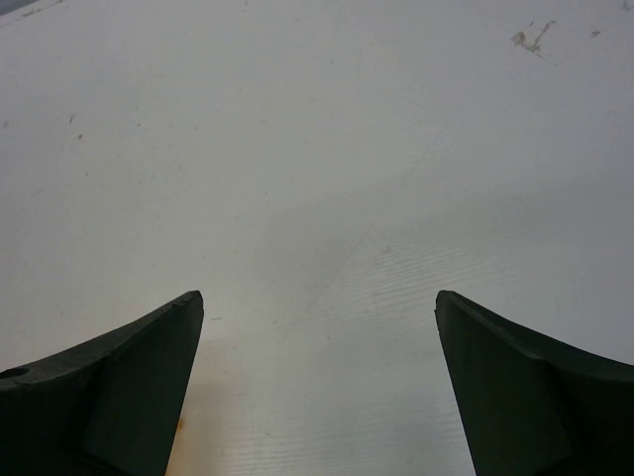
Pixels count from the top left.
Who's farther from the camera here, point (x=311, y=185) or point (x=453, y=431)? point (x=311, y=185)
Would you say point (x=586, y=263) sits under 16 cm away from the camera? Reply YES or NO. NO
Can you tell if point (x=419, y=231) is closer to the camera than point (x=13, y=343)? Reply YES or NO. YES
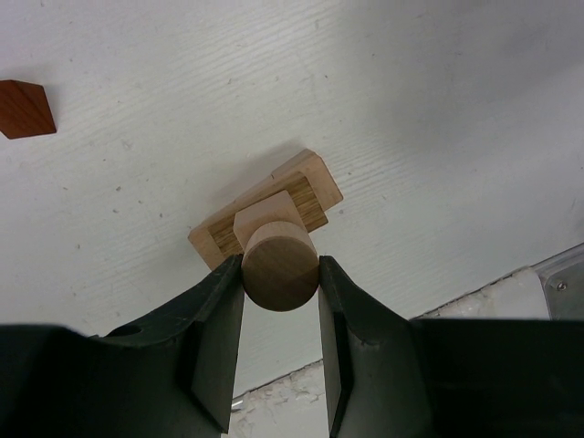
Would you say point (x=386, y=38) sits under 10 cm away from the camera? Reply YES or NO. NO
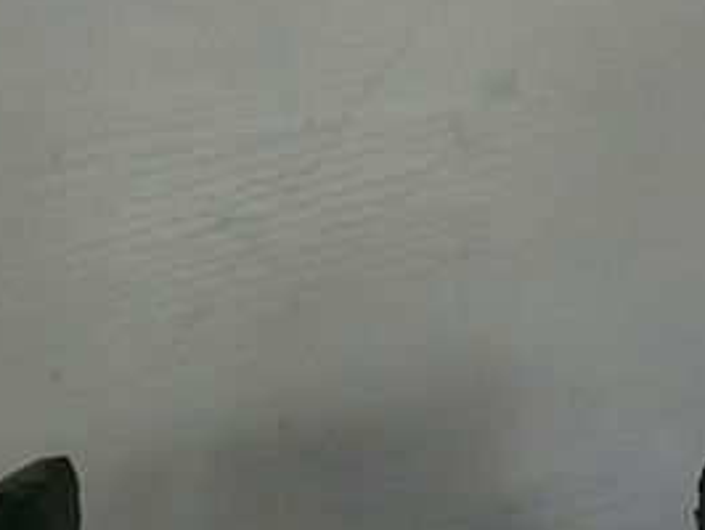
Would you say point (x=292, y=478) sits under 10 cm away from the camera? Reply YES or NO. NO
